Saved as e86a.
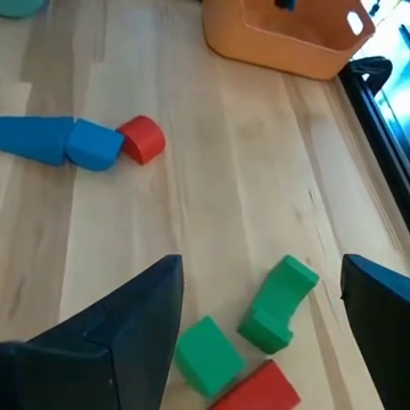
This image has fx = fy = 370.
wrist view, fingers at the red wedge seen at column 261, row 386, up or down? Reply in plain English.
To aim directly at the red wedge seen at column 261, row 386, the end effector must shift, in its own camera frame, down.
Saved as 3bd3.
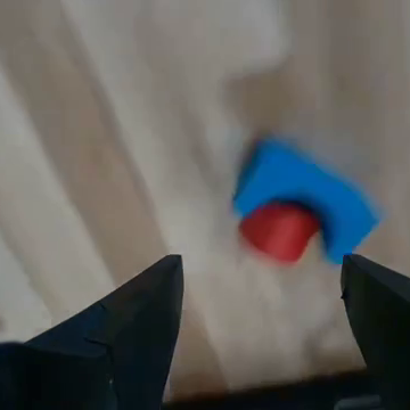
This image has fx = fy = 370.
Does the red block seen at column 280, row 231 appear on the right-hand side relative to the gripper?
yes
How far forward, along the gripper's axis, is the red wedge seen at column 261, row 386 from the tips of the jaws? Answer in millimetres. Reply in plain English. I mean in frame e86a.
The forward distance from the fingertips along the tool axis to the red wedge seen at column 261, row 386 is 75 millimetres.
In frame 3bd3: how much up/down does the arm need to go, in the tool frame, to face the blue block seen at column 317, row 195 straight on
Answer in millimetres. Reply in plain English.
In the wrist view, the vertical jog that puts the tool tip in line with the blue block seen at column 317, row 195 is 3 millimetres up.
